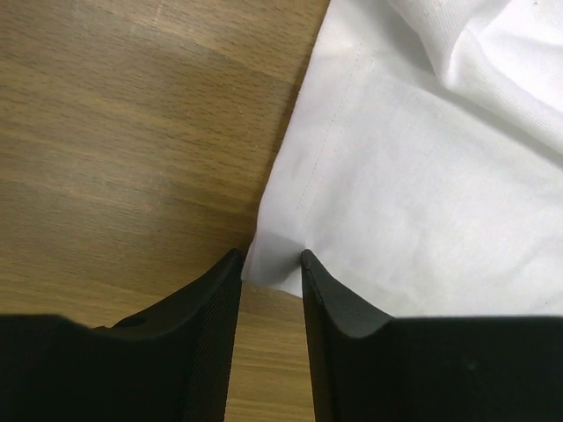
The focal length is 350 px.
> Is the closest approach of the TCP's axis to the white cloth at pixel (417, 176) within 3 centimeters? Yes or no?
no
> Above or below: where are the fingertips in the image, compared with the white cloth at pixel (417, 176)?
below
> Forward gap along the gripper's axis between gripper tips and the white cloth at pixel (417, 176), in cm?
3.0 centimeters
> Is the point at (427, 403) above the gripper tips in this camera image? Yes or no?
no
